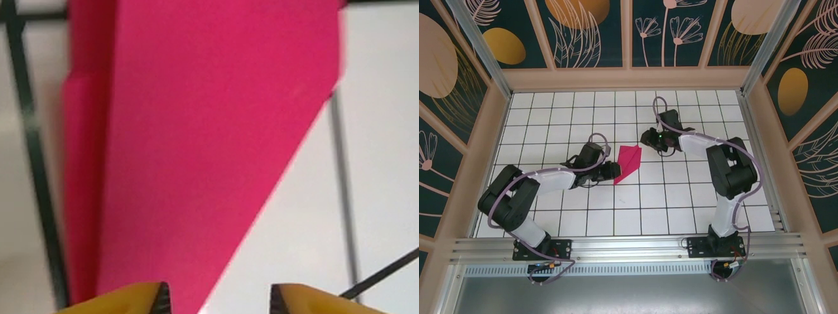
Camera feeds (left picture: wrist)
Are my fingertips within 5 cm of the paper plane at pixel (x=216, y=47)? No
